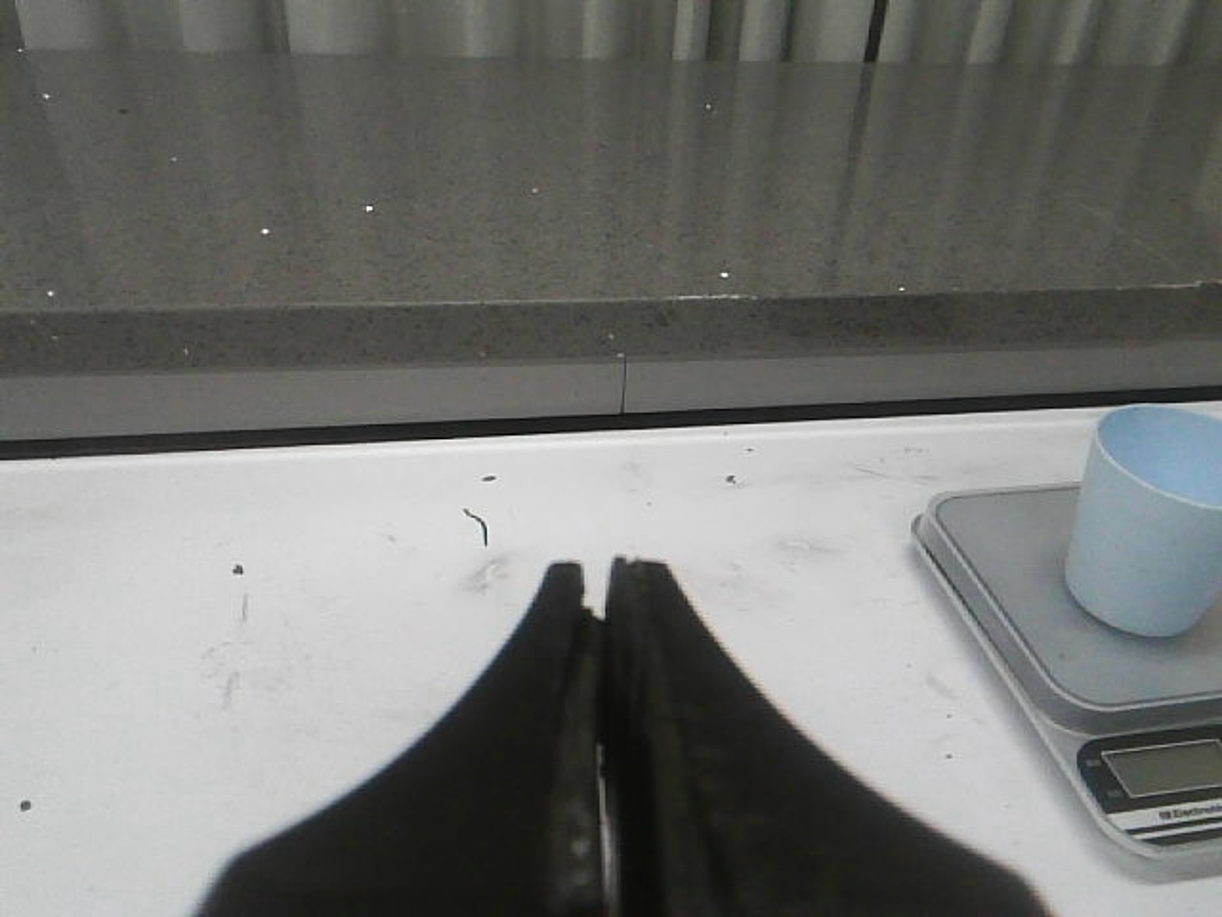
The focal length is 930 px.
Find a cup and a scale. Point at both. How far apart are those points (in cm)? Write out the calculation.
Cup: at (1142, 564), depth ≈ 39.3 cm
Scale: at (1121, 705), depth ≈ 38.8 cm
Difference in the image plane ≈ 5.8 cm
Depth difference = 39.3 - 38.8 = 0.5 cm
Total distance = √(difference in the image plane² + depth difference²) = √(5.8² + 0.5²) = 5.8 cm
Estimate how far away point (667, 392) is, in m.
0.60
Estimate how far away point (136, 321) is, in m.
0.52
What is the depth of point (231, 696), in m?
0.42
